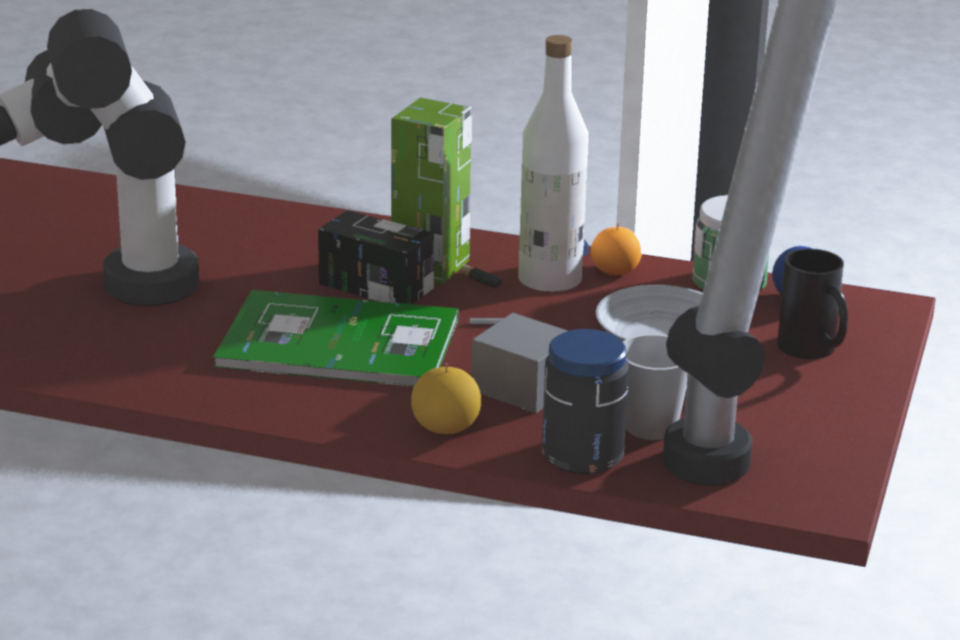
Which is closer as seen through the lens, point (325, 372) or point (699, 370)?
point (699, 370)

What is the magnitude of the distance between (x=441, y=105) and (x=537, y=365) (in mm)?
412

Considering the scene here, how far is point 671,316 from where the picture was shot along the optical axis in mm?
2472

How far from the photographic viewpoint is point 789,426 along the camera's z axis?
7.445 feet

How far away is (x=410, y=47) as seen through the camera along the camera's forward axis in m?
5.87

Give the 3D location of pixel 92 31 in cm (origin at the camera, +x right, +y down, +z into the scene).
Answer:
(-42.3, -31.5, 234.3)

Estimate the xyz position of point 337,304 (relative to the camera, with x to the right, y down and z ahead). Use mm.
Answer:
(-164, -18, 2472)

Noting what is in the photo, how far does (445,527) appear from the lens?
12.323 ft

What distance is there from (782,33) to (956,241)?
2.94 m

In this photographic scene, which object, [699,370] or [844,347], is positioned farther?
[844,347]

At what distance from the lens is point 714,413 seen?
2.14m

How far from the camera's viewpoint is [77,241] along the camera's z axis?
8.652 feet

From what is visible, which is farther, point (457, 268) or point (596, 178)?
point (596, 178)

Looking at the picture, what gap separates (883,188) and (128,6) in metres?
2.29

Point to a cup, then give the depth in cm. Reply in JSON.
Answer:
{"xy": [652, 387], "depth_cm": 220.1}

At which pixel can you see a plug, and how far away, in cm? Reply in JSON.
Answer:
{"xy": [481, 276], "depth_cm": 254.9}

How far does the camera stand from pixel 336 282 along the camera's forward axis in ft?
8.30

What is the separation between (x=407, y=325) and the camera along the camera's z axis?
2429mm

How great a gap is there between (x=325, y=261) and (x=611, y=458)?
516 mm
